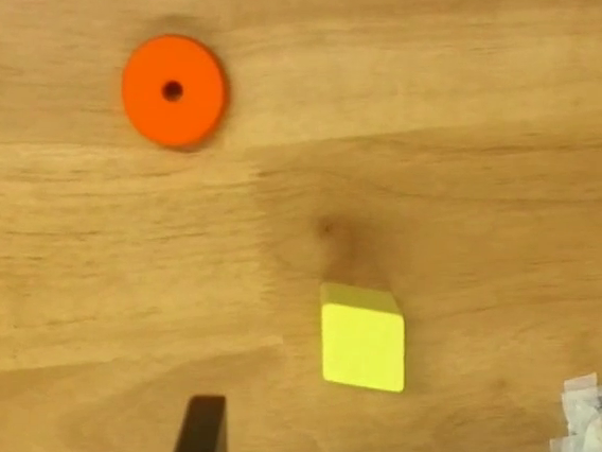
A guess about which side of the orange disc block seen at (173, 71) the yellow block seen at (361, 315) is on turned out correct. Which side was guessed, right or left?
Right
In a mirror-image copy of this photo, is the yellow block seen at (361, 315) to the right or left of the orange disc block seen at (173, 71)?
Left
